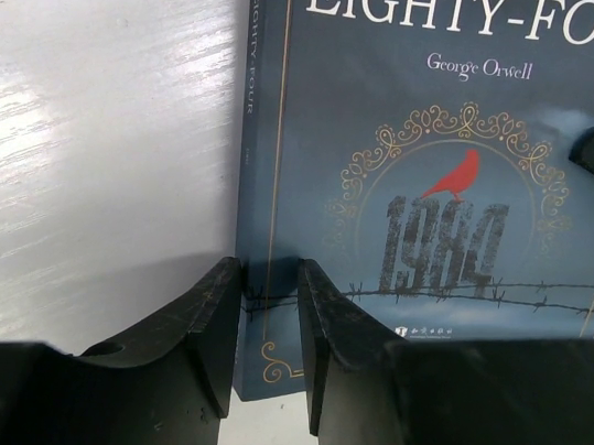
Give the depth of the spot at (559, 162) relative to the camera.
The camera is 152 millimetres from the spot at (559, 162).

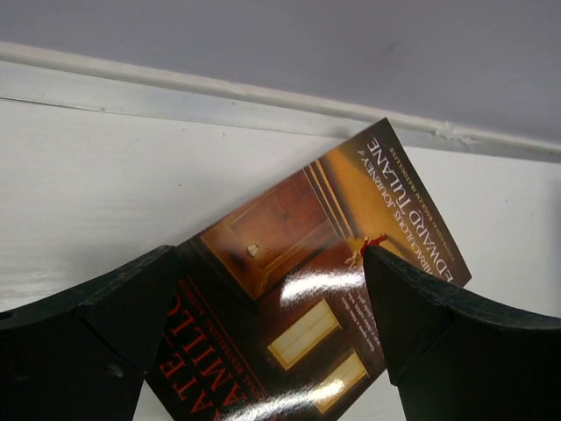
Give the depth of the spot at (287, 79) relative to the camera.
The camera is 191 millimetres from the spot at (287, 79).

